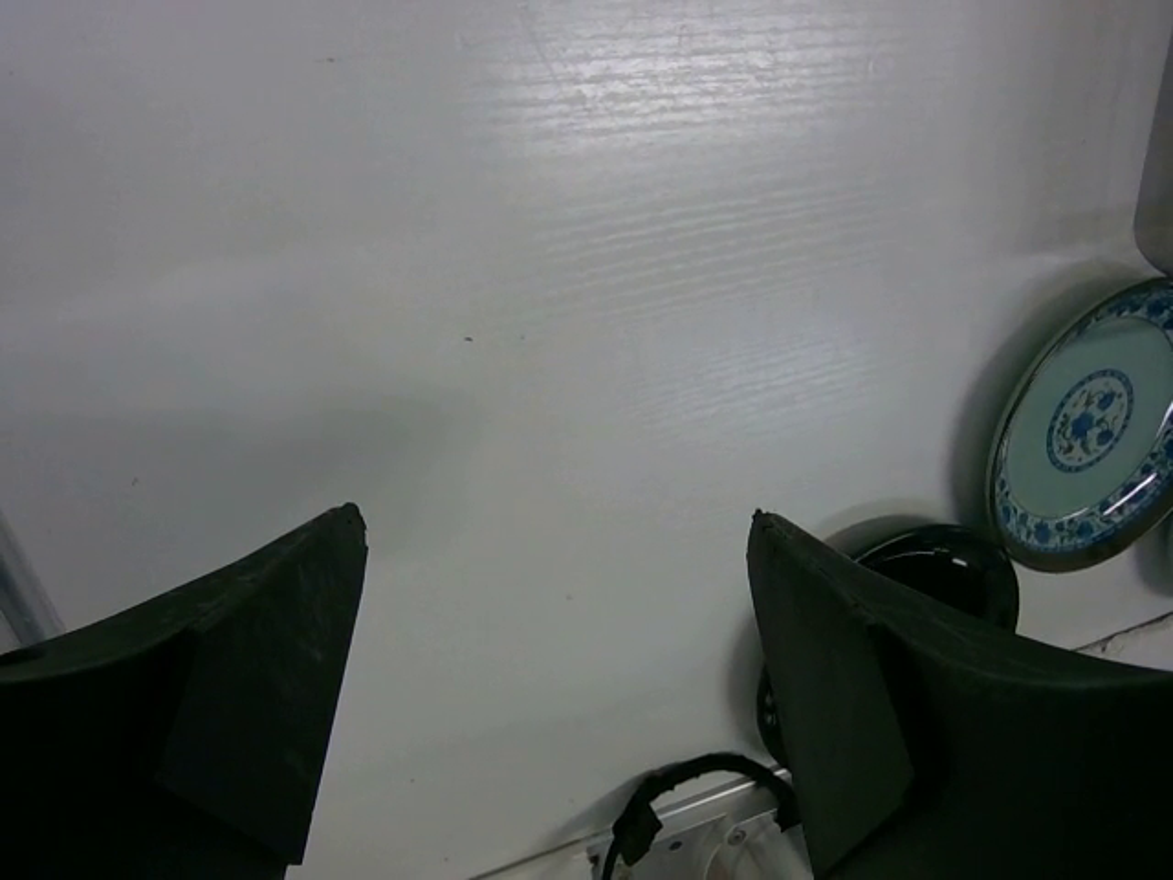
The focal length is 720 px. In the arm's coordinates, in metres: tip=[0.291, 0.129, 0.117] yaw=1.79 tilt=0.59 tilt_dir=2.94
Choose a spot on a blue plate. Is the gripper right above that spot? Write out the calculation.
Blue plate: at (1082, 466)
Where the gripper would land: (487, 392)
Gap right in the picture ≈ 0.300 m
Gap up in the picture ≈ -0.067 m
Picture right, in the arm's axes = (cos(yaw), sin(yaw)) = (cos(1.79), sin(1.79)) = (-0.217, 0.976)
Picture up, in the arm's axes = (-sin(yaw), cos(yaw)) = (-0.976, -0.217)
Move = gap right × picture right + gap up × picture up = 0.300 × (-0.217, 0.976) + (-0.067) × (-0.976, -0.217) = (0.000, 0.307) m
Goal = tip + move = (0.291, 0.129) + (0.000, 0.307) = (0.291, 0.436) m
Length of the move = √(0.000² + 0.307²) = 0.307 m
Lined up (within 0.02 m)? 0.307 ≥ 0.02, so no
